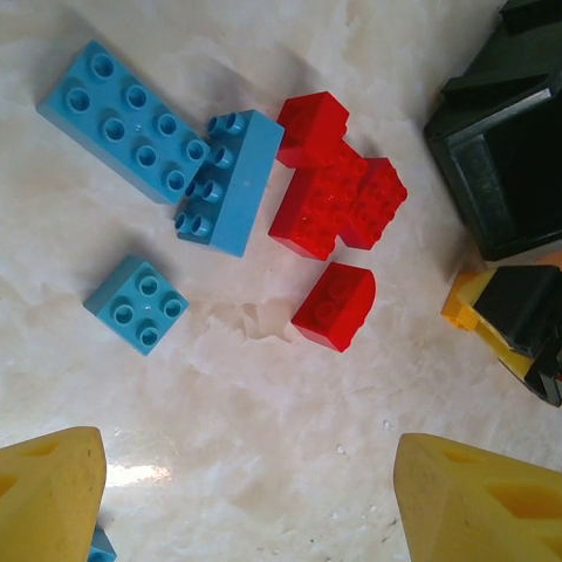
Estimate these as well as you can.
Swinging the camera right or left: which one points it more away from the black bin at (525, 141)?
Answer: left
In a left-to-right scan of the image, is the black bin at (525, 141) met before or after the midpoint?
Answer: after
